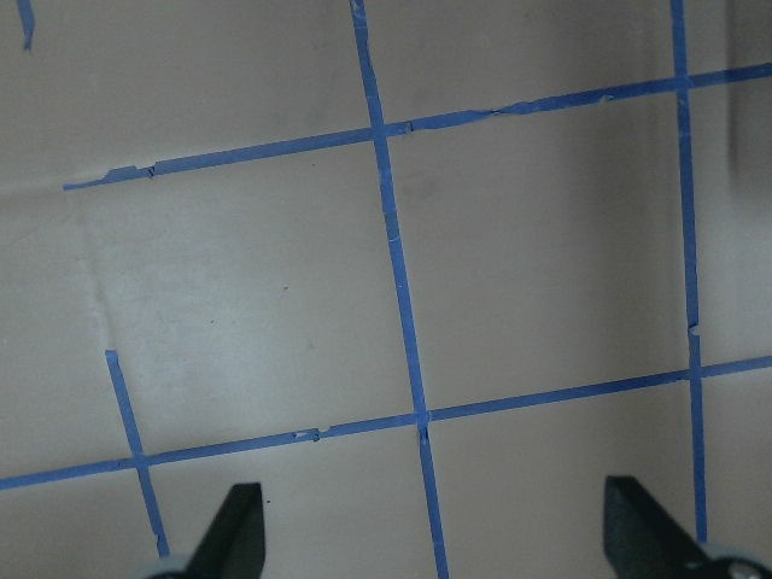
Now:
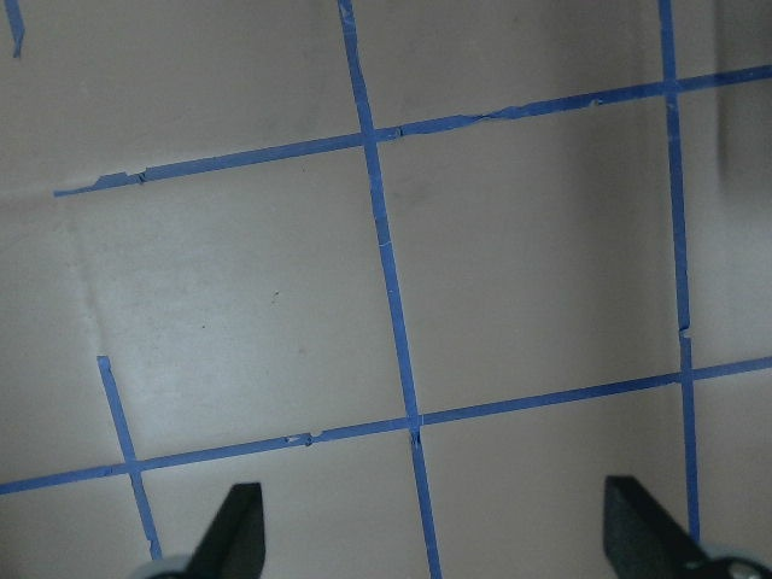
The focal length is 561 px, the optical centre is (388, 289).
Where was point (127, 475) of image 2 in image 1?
[134, 470]
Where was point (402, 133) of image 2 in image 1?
[412, 128]
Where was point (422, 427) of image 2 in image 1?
[430, 423]
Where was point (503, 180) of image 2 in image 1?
[513, 175]
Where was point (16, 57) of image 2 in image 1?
[26, 49]
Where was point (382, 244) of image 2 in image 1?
[392, 239]
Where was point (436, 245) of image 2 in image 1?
[445, 241]
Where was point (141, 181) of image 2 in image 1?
[151, 175]
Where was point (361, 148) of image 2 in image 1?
[371, 143]
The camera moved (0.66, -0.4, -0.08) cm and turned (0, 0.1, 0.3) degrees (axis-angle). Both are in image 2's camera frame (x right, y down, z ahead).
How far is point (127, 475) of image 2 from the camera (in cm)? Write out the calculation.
Same point in image 1: (134, 470)
Lens distortion: small
Without the rotation = (134, 470) rotated by (0, -0.1, -0.3) degrees = (134, 471)
Disparity in x = 134 - 127 = 7 px, too small to triangulate
Estimated depth ≈ 48.7 cm
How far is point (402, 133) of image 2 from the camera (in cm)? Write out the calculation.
Same point in image 1: (412, 128)
Lens distortion: small
Without the rotation = (412, 128) rotated by (0, -0.1, -0.3) degrees = (410, 128)
Disparity in x = 410 - 402 = 8 px, too small to triangulate
Estimated depth ≈ 43.5 cm
